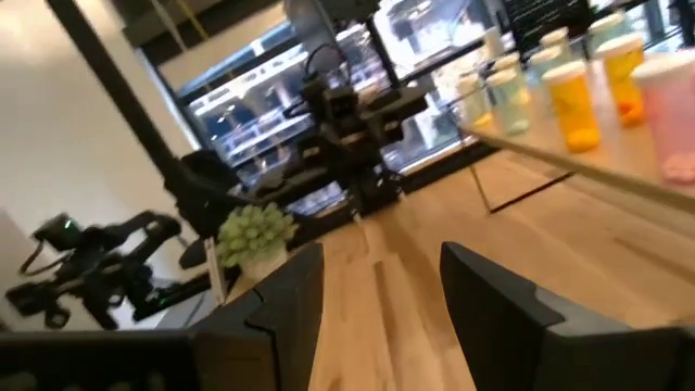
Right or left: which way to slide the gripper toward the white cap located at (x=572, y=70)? Right.
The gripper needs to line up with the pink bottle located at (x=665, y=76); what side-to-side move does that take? Right: 13.7 cm.
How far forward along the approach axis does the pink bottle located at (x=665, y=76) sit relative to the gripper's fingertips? Approx. 7.9 cm.
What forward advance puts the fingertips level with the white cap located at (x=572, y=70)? Approx. 15.6 cm.
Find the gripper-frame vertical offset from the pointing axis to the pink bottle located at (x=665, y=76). Up: 5.1 cm.
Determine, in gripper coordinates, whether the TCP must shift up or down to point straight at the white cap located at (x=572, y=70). Up.
